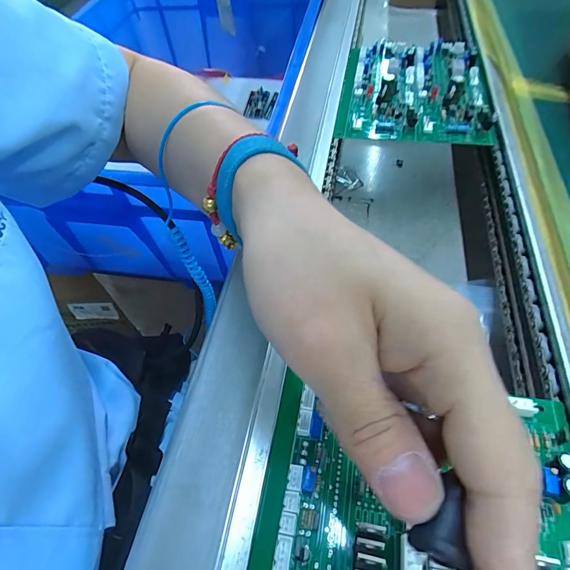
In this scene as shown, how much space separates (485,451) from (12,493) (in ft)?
0.552

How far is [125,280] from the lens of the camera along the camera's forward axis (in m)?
0.821

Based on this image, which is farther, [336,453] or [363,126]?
[363,126]

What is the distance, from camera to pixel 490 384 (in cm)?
9.2

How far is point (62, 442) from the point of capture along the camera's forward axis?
168mm

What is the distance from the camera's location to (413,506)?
100 millimetres

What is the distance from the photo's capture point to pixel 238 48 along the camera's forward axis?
0.853 m

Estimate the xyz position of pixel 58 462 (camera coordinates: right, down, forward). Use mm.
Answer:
(-98, 77, 165)

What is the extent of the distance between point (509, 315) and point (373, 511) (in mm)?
163

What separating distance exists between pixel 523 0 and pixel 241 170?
0.794 m

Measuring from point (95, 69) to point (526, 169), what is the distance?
0.296 metres

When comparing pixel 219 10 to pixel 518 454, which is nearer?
pixel 518 454

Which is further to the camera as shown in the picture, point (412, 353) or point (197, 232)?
point (197, 232)

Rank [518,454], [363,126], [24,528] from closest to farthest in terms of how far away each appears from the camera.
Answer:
[518,454]
[24,528]
[363,126]

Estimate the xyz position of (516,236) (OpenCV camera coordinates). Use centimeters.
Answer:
(15.6, -3.3, 25.7)

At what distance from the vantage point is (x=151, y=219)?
43.1 cm

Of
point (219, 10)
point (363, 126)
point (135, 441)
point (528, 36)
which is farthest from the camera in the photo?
point (219, 10)

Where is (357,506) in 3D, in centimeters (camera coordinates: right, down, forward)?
(3.1, 9.6, 16.6)

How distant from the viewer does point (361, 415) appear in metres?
0.105

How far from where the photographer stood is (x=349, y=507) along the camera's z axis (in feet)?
0.545

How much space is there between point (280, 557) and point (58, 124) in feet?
0.764

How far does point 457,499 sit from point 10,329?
0.170 meters

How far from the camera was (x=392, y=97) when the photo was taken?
36.5 centimetres
